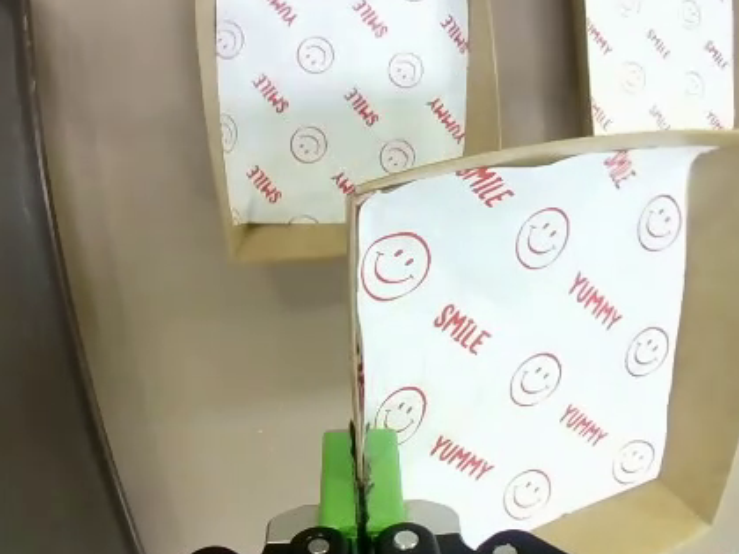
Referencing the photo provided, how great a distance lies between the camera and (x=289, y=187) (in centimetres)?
30.5

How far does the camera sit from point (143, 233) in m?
0.298

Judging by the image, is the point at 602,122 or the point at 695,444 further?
the point at 602,122

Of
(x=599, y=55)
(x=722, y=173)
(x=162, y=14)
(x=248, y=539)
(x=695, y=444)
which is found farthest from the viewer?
(x=248, y=539)

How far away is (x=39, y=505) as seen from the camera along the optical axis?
0.321 metres

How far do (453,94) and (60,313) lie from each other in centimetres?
22.7

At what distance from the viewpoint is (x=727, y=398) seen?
176 mm

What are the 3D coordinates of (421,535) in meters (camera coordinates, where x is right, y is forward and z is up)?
(0.009, 0.106, -0.046)

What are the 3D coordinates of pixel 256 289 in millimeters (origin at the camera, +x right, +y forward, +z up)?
(-57, 316, -6)

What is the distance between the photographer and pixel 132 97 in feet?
0.920

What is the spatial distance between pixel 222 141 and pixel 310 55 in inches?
2.30

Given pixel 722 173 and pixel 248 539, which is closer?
pixel 722 173

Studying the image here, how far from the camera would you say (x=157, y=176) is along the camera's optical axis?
0.960 feet

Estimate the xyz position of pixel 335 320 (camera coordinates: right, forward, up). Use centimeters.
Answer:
(-1.8, 32.8, -2.3)

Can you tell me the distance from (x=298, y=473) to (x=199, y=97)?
0.210 m

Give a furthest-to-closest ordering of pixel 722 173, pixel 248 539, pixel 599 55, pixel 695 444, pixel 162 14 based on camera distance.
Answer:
pixel 248 539 > pixel 599 55 > pixel 162 14 > pixel 695 444 > pixel 722 173

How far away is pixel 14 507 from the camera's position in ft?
1.047

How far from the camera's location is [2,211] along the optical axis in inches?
10.94

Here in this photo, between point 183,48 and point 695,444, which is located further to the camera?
point 183,48

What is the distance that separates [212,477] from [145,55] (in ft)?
0.747

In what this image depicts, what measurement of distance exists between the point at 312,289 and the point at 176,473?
0.132m

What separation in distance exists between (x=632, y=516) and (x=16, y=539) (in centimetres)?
34.1

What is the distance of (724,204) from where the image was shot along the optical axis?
0.527 ft
